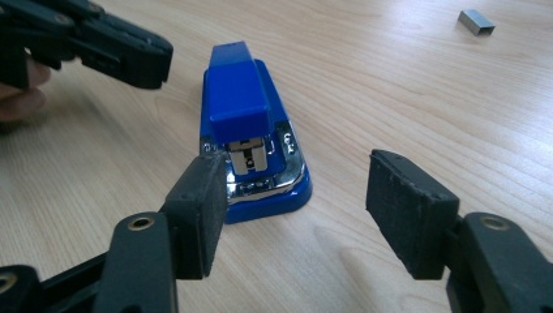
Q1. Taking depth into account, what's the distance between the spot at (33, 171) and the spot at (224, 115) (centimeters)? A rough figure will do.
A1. Approx. 15 centimeters.

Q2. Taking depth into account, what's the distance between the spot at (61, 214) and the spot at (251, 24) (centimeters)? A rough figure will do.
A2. Approx. 24 centimeters.

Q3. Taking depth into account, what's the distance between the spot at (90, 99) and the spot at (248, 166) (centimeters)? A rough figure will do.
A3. Approx. 17 centimeters.

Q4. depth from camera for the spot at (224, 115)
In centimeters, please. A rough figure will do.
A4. Approx. 11 centimeters.

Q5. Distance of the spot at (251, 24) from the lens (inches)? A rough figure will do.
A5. Approx. 12 inches.

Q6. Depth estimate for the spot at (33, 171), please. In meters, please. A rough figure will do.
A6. Approx. 0.18 meters.

